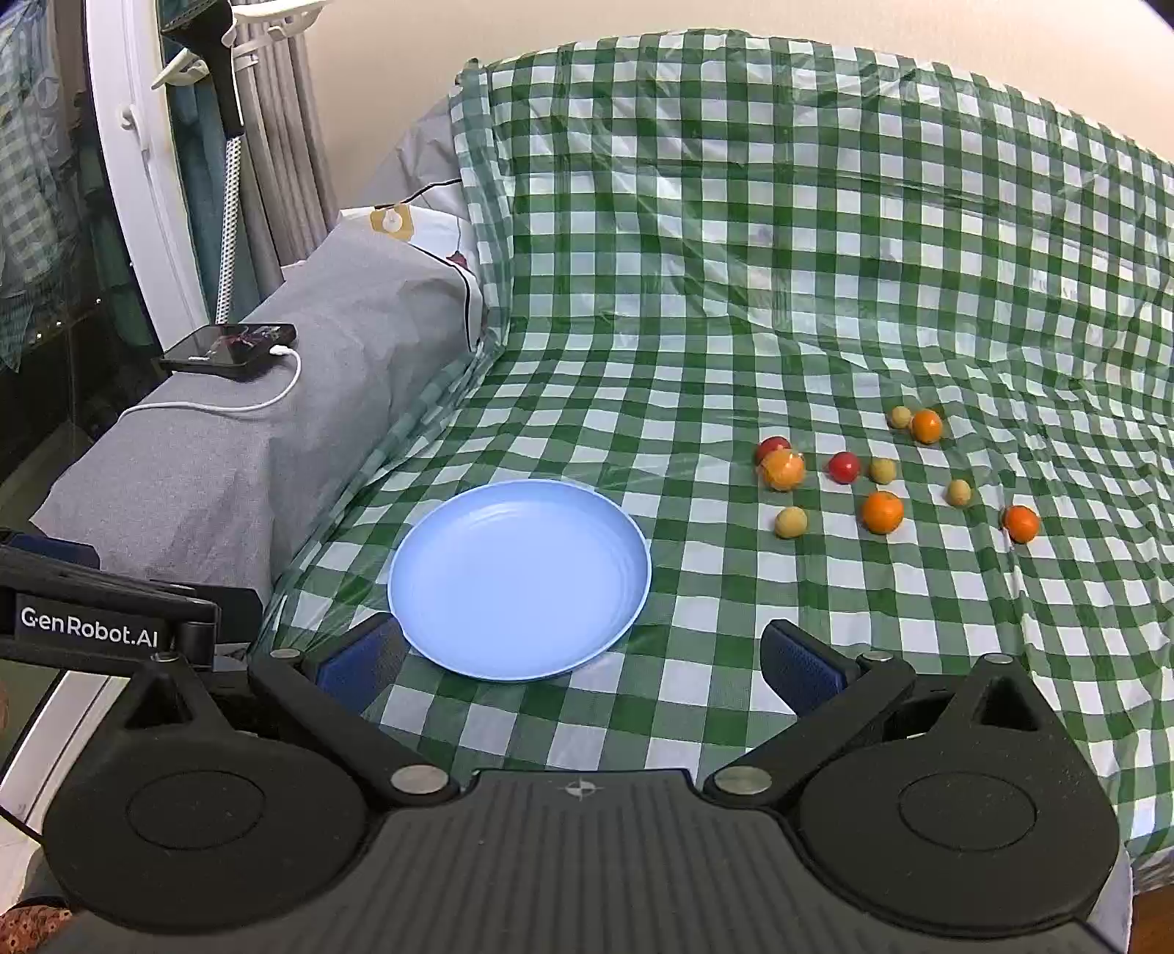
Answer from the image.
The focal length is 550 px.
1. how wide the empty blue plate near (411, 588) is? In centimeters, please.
19.7
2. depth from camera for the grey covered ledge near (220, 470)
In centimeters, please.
34.9
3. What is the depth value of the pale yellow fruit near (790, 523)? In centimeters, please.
43.3
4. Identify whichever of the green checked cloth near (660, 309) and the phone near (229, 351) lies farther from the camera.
green checked cloth
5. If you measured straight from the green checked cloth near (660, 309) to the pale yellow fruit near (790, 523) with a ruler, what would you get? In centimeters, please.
37.5
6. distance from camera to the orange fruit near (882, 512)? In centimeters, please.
42.3
